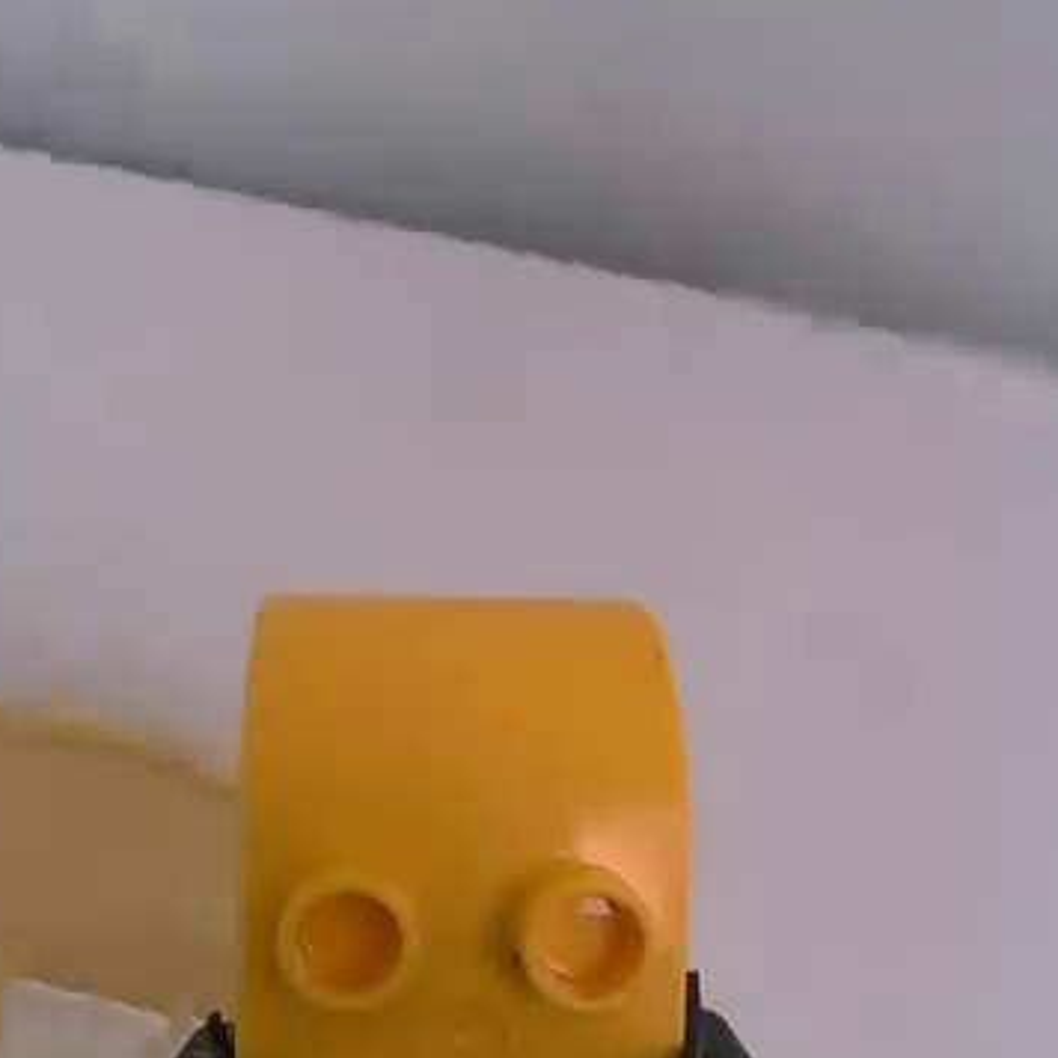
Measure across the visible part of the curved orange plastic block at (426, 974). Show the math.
Physical size ≈ 3.1 cm
Opposite edges: (242, 974), (685, 974)
Size in pixels = 685 − 242 = 443 px
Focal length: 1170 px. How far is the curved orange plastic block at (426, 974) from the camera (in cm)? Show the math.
Depth = focal length × physical size / size in pixels = 1170 × 3.1 / 443 = 8.2 cm
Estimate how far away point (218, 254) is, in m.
0.304
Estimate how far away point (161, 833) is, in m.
0.247
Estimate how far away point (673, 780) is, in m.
0.083
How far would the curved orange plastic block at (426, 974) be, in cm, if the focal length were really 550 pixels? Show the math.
Depth = focal length × physical size / size in pixels = 550 × 3.1 / 443 = 3.8 cm
